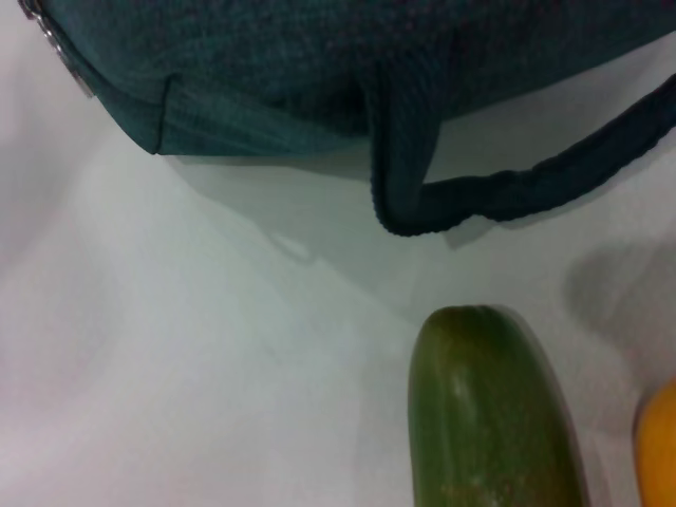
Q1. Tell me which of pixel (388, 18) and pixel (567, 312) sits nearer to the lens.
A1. pixel (388, 18)

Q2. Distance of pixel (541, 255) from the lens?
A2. 22.3 cm

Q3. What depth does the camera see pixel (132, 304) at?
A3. 25.0 cm

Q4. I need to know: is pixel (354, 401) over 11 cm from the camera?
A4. yes

